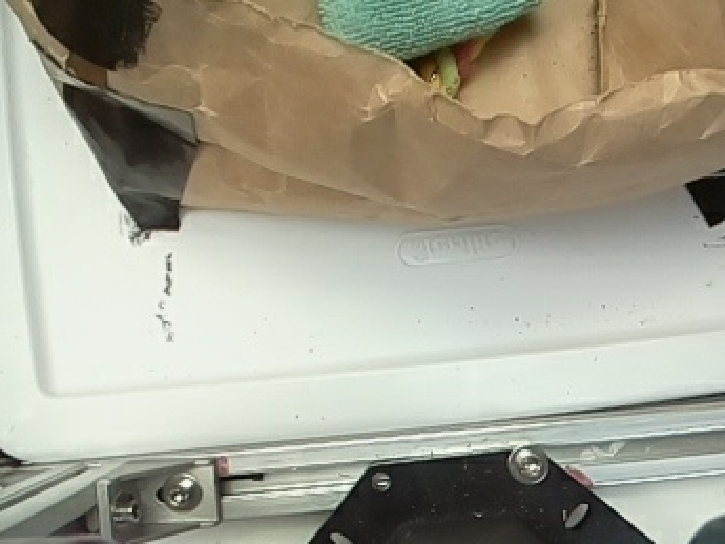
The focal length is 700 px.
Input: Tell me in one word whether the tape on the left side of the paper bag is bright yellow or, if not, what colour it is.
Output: Black
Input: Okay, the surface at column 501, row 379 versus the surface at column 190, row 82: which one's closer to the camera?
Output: The surface at column 190, row 82.
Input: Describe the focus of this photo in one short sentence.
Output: The photo is slightly soft, with fine details a little blurred.
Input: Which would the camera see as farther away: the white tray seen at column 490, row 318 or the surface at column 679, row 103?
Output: The white tray seen at column 490, row 318 is the farther one.
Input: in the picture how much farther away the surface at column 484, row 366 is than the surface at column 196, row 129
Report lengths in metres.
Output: Depth difference is 0.086 meters.
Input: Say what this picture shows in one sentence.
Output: A crumpled brown paper bag with a teal cloth inside is held by black tape on a white plastic surface, with a metal frame and a black bracket along the bottom.
